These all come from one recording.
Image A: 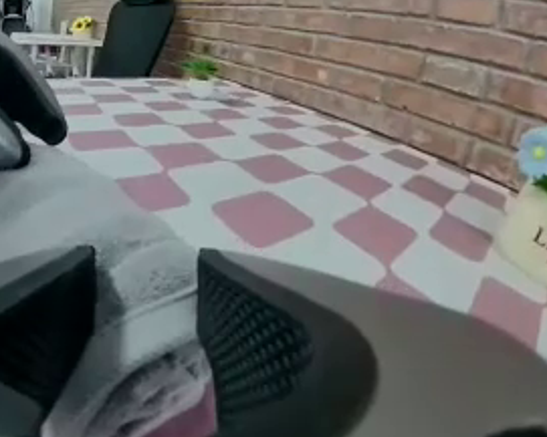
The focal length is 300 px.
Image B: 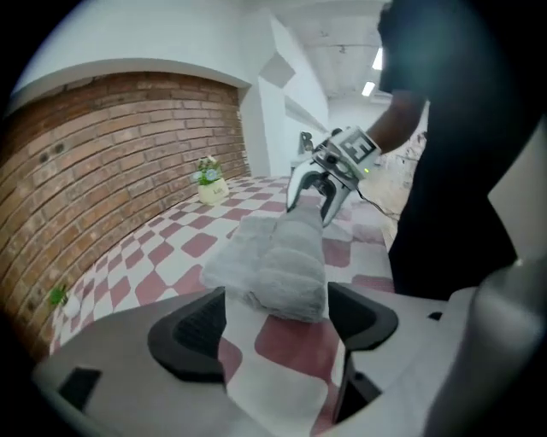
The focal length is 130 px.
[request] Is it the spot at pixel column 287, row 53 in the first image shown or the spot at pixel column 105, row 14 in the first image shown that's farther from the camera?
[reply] spot at pixel column 105, row 14 in the first image shown
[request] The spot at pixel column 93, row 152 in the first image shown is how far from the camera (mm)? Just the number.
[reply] 309
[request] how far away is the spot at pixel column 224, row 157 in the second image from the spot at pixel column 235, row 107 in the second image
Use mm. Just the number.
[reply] 423
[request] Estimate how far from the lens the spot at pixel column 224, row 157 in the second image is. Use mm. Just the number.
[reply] 799
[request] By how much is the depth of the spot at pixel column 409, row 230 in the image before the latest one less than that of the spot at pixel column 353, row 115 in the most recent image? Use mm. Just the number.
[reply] 3125
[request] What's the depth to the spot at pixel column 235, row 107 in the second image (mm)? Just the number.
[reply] 753
